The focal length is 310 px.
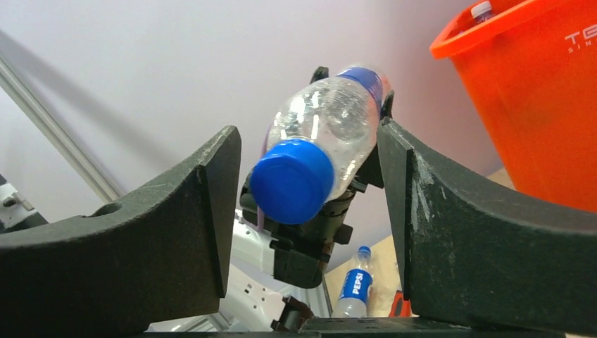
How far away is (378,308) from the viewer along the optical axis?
1.952ft

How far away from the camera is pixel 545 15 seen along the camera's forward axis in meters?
0.346

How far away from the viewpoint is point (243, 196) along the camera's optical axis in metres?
0.346

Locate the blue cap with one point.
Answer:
(292, 181)

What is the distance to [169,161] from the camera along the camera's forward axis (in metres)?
0.718

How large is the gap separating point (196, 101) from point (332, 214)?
1.670 feet

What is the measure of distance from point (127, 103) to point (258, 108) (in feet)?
0.953

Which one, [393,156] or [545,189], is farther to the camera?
[545,189]

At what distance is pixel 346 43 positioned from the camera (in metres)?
0.695

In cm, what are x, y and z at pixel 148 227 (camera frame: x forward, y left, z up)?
(7.6, 3.9, -1.4)

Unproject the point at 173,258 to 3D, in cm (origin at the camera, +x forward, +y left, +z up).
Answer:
(8.8, 3.8, -2.4)

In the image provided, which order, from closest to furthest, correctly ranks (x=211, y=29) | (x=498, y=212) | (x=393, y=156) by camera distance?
(x=498, y=212) < (x=393, y=156) < (x=211, y=29)

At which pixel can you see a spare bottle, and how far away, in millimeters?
(356,281), 609 millimeters

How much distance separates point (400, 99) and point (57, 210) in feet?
2.811

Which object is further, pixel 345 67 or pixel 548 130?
pixel 345 67

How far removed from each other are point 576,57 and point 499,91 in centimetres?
8.4

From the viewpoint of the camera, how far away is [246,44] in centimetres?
67.5

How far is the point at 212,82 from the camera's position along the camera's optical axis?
686 mm

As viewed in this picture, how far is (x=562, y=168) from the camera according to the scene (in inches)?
17.11
